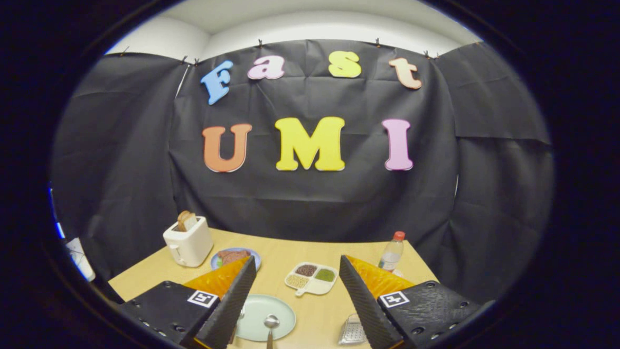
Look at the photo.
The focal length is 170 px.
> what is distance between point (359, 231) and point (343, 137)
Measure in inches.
22.3 in
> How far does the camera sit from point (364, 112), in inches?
31.5 in
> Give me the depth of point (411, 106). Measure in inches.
30.1 in
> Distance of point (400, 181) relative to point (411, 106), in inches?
19.5 in
